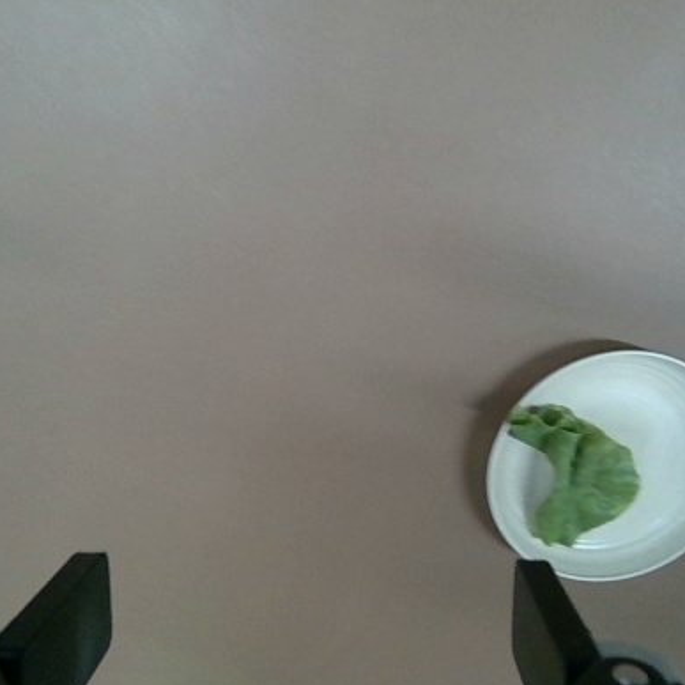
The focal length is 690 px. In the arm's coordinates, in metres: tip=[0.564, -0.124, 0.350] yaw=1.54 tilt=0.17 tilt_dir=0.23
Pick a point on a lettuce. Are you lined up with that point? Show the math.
Lettuce: pixel (595, 475)
Where the gripper would land: (319, 298)
Gap right in the image ≈ 0.212 m
Gap up in the image ≈ -0.146 m
Image right, in the arm's axes = (cos(yaw), sin(yaw)) = (cos(1.54), sin(1.54)) = (0.031, 1.000)
Image up, in the arm's axes = (-sin(yaw), cos(yaw)) = (-1.000, 0.031)
Move = gap right × image right + gap up × image up = 0.212 × (0.031, 1.000) + (-0.146) × (-1.000, 0.031) = (0.153, 0.207) m
New position = tip + move = (0.564, -0.124) + (0.153, 0.207) = (0.717, 0.083) m
Length of the move = √(0.153² + 0.207²) = 0.257 m
Lined up (within 0.02 m)? 0.257 ≥ 0.02, so no
